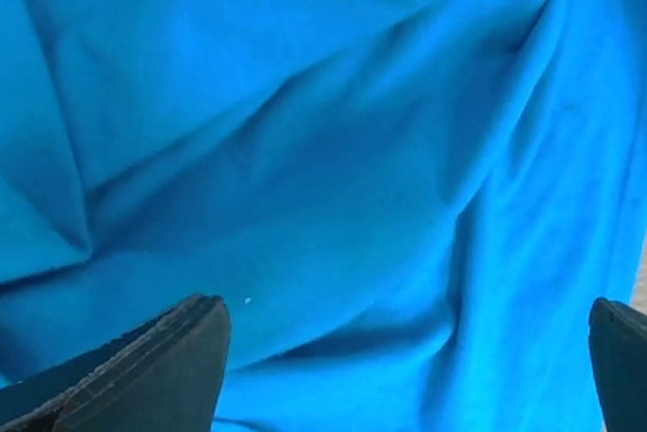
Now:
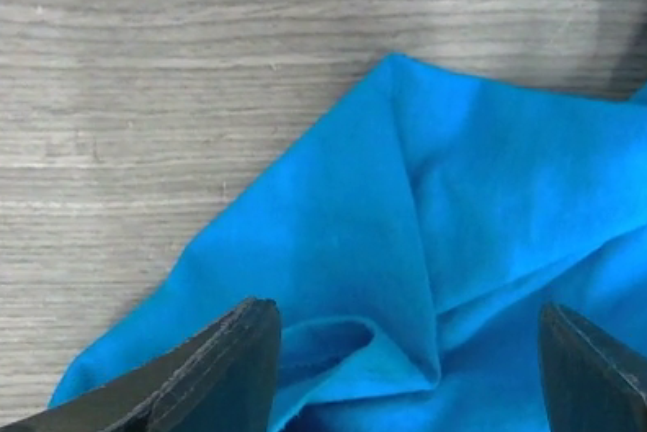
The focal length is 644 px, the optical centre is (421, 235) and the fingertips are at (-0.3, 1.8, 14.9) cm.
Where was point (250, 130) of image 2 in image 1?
out of view
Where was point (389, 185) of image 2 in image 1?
[14, 43]
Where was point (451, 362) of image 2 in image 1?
[106, 238]
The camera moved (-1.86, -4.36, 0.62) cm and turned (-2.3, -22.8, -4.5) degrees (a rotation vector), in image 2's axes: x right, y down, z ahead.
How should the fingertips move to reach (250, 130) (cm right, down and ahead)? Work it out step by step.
Match in image 1: out of view, so can't triangulate
Estimated depth ≈ 16.8 cm
Right of the camera = (x - centre x) · depth / focal length = (250 - 421) · 16.8 / 644 = -4.5 cm
Down from the camera = (y - centre y) · depth / focal length = (130 - 235) · 16.8 / 644 = -2.7 cm
Offset = (right, down, depth) - fingertips = (-4.5, -2.7, 16.8) - (-0.3, 1.8, 14.9) = (-4.2, -4.5, 1.9) cm
Between the fingers? no
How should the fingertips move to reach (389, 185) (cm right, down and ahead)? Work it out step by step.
Match in image 1: (14, 43)
Lens distortion: small
Without the rotation = (14, 43) rotated by (2.3, 22.8, 4.5) degrees = (325, 25)
Disparity in y = 25 - 185 = -160 px
Pixels from centre = 25 - 235 = -210 px
Depth = (focal length · move down - pixels from centre · move ahead) / disparity = (644 · (-4.36) - (-210) · 0.62) / (-160) = (-2807.84 - (-130.2)) / (-160) = -2677.64 / (-160) = 16.7 cm
Right of the camera = (x - centre x) · depth / focal length = (389 - 421) · 16.7 / 644 = -0.8 cm
Down from the camera = (y - centre y) · depth / focal length = (185 - 235) · 16.7 / 644 = -1.3 cm
Offset = (right, down, depth) - fingertips = (-0.8, -1.3, 16.7) - (-0.3, 1.8, 14.9) = (-0.5, -3.1, 1.8) cm
Between the fingers? no
